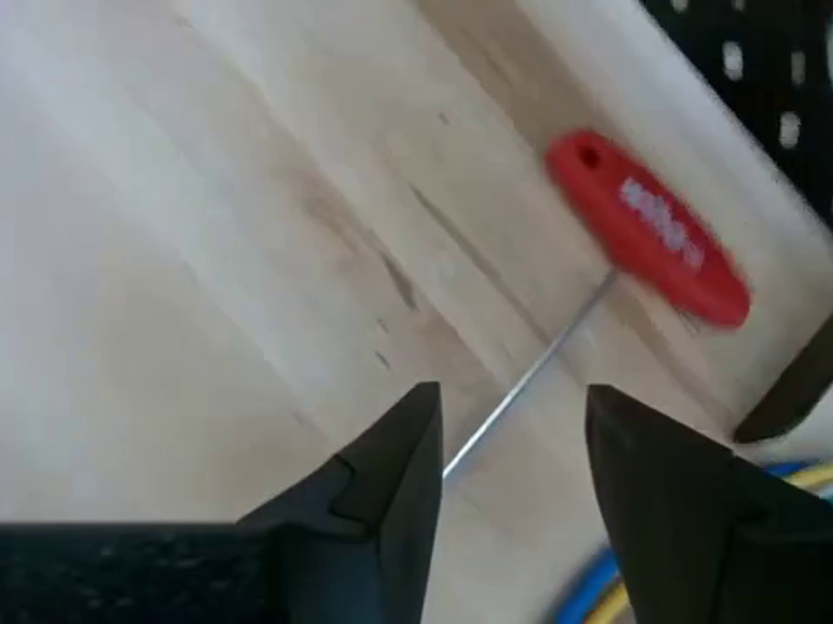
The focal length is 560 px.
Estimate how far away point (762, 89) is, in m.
0.149
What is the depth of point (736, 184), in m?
0.185
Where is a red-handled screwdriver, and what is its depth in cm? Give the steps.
Position in the image: (649, 233)
Endpoints: (551, 142), (742, 324)
Apparent span = √((742 − 551)² + (324 − 142)²) = 264 px
Real span ≈ 7.7 cm
Depth = focal length × real span / apparent span = 560 × 7.7 / 264 = 16.3 cm
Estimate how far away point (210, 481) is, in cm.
13.1
